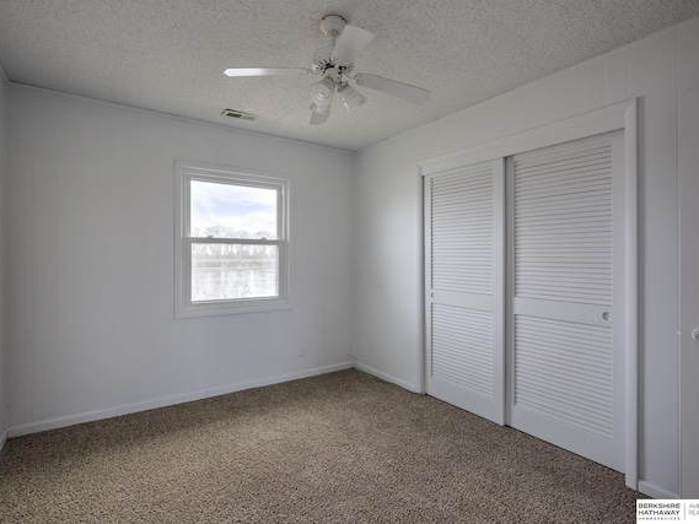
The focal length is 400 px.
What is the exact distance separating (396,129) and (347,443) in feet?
9.17

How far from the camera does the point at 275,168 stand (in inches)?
159

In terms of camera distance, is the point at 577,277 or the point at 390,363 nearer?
the point at 577,277

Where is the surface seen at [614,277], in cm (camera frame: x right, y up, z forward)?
(161, -10, 246)

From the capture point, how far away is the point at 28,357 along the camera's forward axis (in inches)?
111

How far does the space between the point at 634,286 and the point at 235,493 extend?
2.52 meters

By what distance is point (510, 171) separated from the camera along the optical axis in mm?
3074

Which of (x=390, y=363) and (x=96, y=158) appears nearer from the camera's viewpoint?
(x=96, y=158)

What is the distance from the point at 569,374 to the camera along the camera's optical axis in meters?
2.71

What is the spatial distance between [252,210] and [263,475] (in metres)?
2.45

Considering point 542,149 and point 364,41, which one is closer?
point 364,41

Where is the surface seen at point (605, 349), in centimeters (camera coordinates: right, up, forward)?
(159, -54, 252)

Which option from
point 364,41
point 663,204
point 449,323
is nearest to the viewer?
point 364,41

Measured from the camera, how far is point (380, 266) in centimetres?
427

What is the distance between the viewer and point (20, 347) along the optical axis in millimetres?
2792

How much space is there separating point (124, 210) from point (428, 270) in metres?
2.67

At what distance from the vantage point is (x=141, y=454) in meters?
2.58

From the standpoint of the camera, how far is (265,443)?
2.77 meters

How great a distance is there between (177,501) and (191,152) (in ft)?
8.93

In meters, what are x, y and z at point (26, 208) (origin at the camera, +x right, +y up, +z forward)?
(-2.35, 0.39, 2.81)

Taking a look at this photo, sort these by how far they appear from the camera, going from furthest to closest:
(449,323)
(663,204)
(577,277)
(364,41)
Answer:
(449,323), (577,277), (663,204), (364,41)

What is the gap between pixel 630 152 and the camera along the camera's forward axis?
2313 mm

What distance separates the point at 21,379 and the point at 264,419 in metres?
1.78
